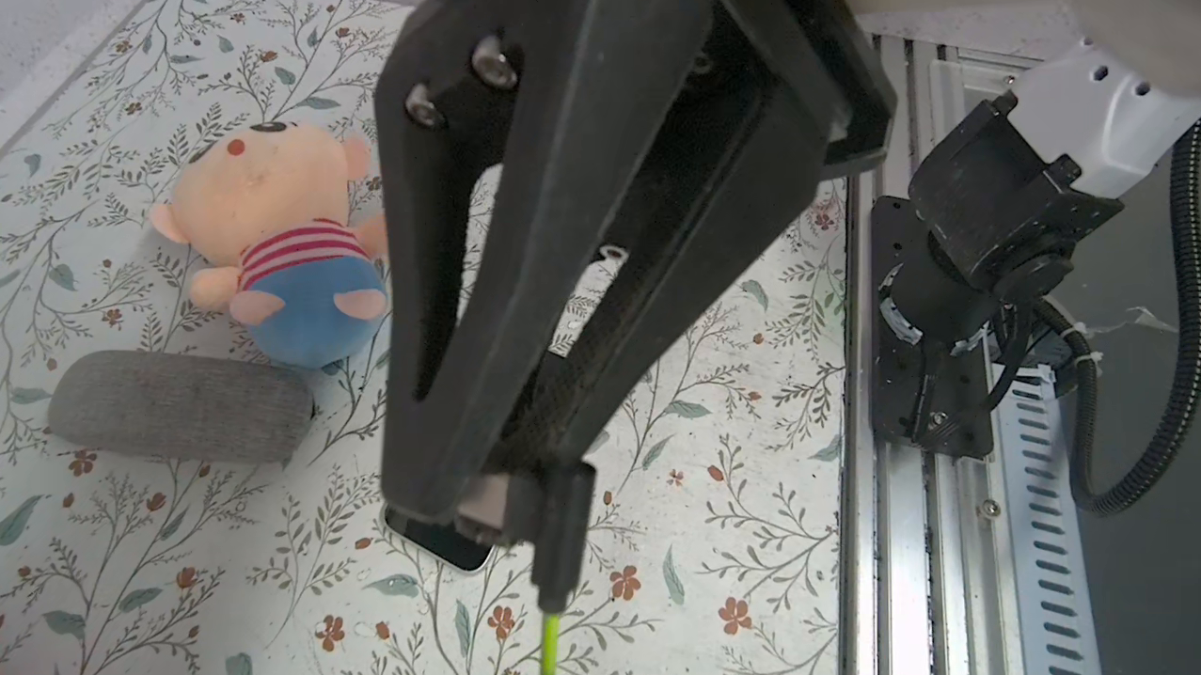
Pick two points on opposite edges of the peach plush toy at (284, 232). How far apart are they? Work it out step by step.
Actual size ~ 15.6 cm
Edge pixels: (231, 132), (349, 353)
Size in pixels = sqrt((349 - 231)**2 + (353 - 132)**2) = 251 px
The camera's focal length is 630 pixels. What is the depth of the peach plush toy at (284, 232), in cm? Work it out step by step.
Depth = focal length * actual size / size in pixels = 630 * 15.6 / 251 = 39.2 cm
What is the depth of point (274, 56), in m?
0.60
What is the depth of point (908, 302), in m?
0.42
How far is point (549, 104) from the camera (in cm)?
8.0
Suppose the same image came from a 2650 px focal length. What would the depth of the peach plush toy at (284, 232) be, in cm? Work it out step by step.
Depth = focal length * actual size / size in pixels = 2650 * 15.6 / 251 = 164.7 cm
